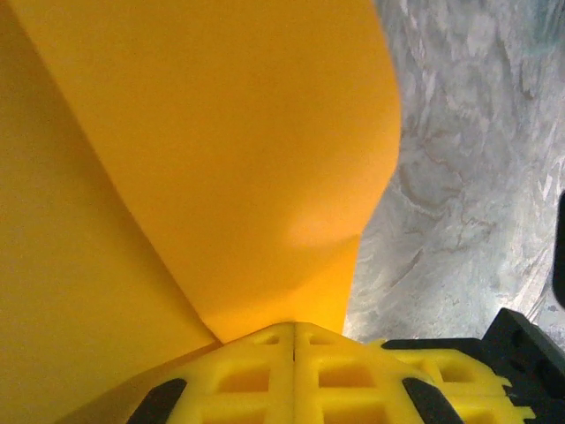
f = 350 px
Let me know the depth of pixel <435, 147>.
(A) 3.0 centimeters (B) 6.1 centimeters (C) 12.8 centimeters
C
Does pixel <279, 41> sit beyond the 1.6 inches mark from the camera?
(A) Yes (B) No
A
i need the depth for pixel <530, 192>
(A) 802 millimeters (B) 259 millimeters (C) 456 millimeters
B
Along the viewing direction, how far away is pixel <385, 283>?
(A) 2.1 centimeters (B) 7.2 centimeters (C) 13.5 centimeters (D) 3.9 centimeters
C
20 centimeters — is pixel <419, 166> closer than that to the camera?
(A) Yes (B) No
A
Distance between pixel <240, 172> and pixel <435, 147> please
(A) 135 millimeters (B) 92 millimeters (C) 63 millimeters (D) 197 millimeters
B
